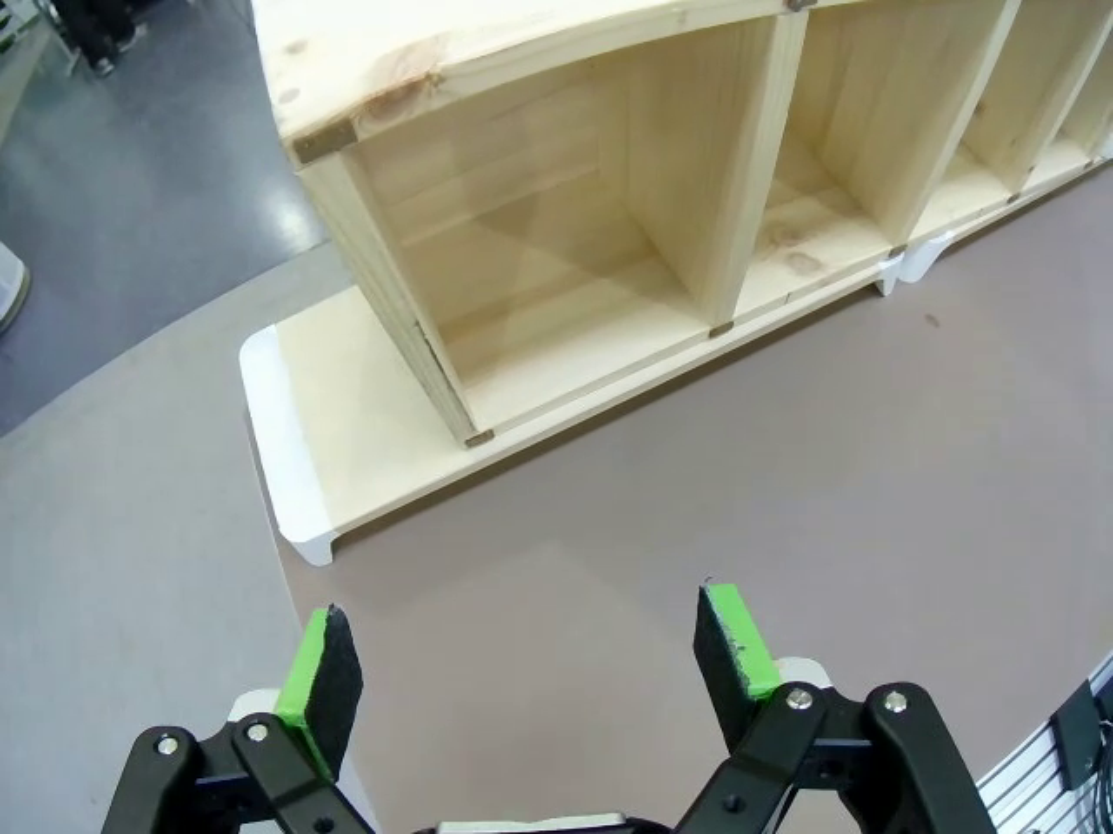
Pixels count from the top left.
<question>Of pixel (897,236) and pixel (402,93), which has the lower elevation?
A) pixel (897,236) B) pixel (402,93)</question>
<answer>A</answer>
